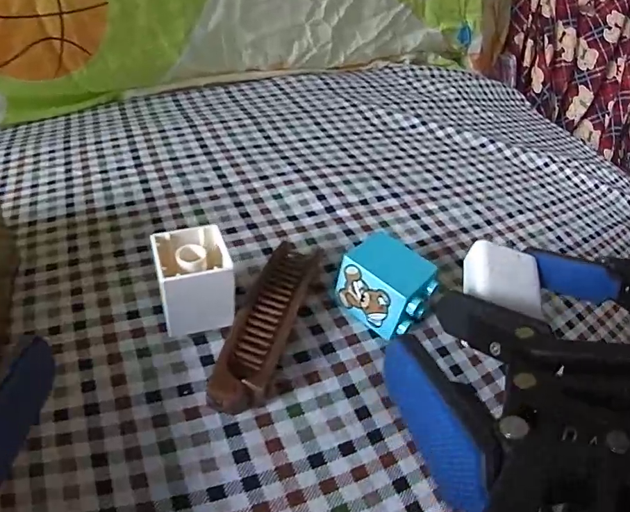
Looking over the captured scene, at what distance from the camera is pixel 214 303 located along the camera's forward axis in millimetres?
180

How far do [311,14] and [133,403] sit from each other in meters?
0.424

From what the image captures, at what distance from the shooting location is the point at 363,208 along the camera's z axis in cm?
28.8

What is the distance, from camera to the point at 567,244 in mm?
291

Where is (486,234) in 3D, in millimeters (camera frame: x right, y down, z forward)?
(123, -13, 285)

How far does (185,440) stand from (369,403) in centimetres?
8.0

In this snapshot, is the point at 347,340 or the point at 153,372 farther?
the point at 347,340

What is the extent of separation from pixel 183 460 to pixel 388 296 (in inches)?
4.43

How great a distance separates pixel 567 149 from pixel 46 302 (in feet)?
1.757

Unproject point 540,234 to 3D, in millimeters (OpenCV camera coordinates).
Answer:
(176, -12, 295)

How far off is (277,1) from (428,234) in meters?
0.292

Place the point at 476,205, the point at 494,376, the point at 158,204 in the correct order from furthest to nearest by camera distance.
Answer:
the point at 476,205
the point at 158,204
the point at 494,376

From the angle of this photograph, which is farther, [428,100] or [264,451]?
[428,100]

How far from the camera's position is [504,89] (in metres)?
0.523

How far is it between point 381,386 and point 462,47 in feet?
1.854

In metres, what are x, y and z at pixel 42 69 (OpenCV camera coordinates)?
(-0.233, -0.164, 0.289)

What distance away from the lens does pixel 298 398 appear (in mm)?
177

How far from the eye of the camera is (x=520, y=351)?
0.125 m

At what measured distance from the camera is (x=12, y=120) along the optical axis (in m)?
0.318

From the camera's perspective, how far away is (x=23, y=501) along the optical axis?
115mm

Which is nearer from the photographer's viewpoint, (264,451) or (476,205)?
(264,451)

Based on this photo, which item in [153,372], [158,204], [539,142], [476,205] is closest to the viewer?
[153,372]

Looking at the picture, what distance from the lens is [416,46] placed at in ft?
1.725
